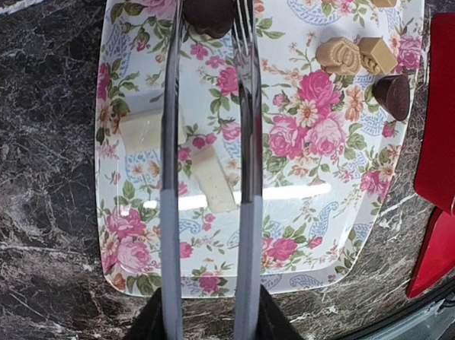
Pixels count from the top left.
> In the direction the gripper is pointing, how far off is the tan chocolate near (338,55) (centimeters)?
8.2 cm.
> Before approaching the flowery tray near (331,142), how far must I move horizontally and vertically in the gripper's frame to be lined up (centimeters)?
Right: 8.5 cm and up: 2.9 cm.
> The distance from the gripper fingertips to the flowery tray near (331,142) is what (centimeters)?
13.1 cm.
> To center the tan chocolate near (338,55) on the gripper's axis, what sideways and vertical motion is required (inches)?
Right: 3.0 in and up: 3.5 in.
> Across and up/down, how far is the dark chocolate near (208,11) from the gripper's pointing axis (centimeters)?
Left: 0.1 cm and up: 10.5 cm.
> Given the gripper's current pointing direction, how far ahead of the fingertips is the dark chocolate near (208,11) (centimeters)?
6.4 cm.
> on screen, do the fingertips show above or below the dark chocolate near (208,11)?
Below.
